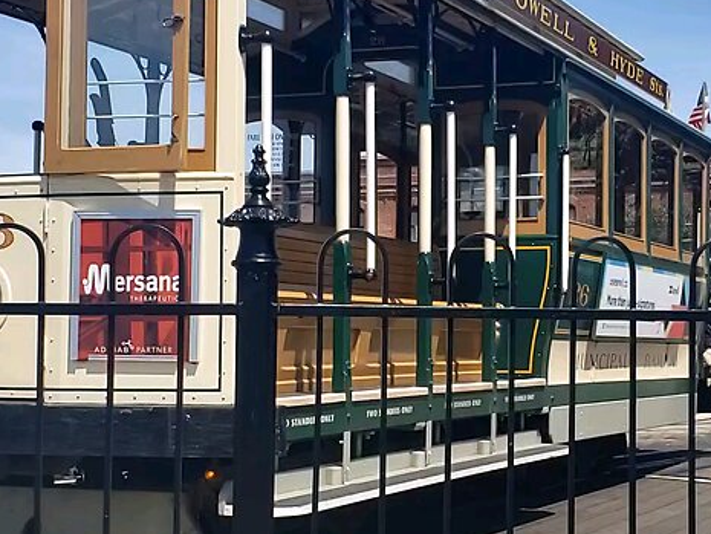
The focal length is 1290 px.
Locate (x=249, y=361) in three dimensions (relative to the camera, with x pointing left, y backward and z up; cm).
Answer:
(29, -368, -27)

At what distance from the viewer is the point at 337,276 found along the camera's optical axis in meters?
6.54

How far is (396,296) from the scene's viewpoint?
9209 mm

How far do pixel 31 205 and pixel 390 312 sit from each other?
3.09 meters

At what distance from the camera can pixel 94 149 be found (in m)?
6.41

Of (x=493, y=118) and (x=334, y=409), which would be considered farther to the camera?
(x=493, y=118)

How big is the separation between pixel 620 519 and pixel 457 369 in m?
1.71

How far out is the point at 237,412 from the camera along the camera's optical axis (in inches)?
145

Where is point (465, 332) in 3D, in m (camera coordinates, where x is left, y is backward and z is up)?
(-0.73, -8.57, -0.44)

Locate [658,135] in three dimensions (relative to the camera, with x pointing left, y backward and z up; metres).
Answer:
(-2.68, -11.29, 1.17)

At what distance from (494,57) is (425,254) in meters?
1.77

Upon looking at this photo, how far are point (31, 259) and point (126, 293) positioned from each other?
532 mm

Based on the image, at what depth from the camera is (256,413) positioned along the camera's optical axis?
12.1ft

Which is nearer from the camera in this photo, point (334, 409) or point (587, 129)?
point (334, 409)

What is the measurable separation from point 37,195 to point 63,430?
1.16 meters

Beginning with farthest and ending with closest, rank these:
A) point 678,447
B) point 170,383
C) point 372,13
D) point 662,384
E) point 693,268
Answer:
point 678,447 → point 662,384 → point 372,13 → point 170,383 → point 693,268

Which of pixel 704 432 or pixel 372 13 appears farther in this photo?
pixel 704 432

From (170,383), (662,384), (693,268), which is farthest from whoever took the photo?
(662,384)

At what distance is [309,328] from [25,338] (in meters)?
1.42

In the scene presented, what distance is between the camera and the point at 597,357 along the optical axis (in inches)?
381

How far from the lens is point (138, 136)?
20.8 ft

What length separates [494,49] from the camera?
899 cm

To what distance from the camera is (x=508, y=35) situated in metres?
8.40
